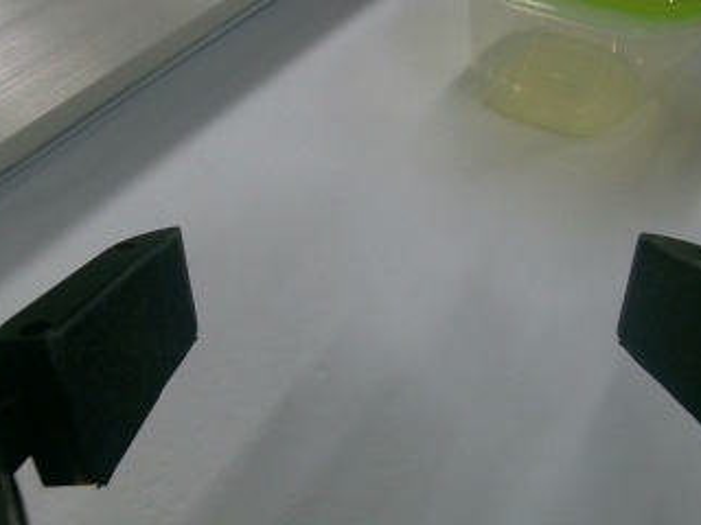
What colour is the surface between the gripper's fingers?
The surface is white or light grey.

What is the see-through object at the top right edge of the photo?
A clear plastic container.

Quick one: depth of the tub at (590, 55)? No need to be exact.
The depth is 21 cm.

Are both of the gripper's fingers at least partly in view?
Yes, both are.

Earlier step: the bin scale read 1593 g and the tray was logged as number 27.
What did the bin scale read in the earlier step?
The bin scale read 1593 g.

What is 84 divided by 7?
84 divided by 7 is 12.

